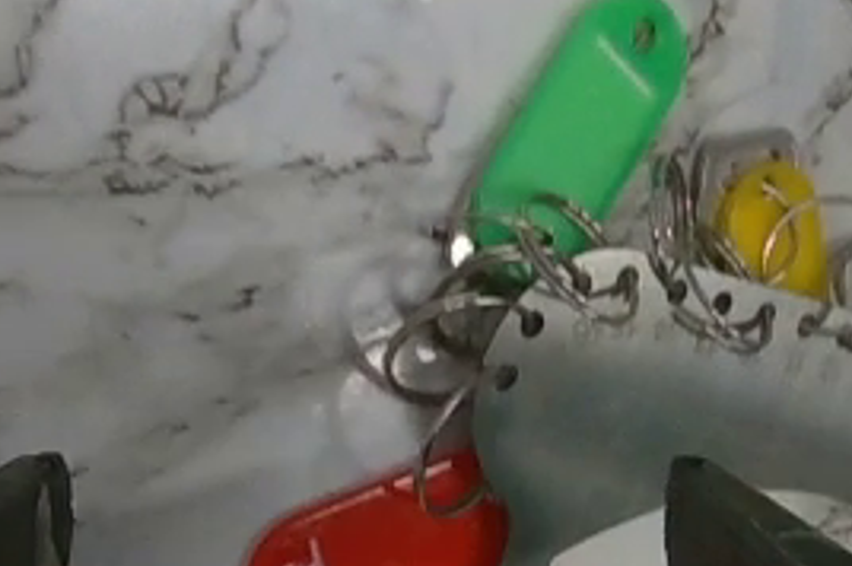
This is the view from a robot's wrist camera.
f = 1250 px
If the robot picked up the green tag, would it need to carry it left or right to reach the red-tagged key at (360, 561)?

left

Please state whether the green tag is down or up from the red-tagged key in the image frame.

up

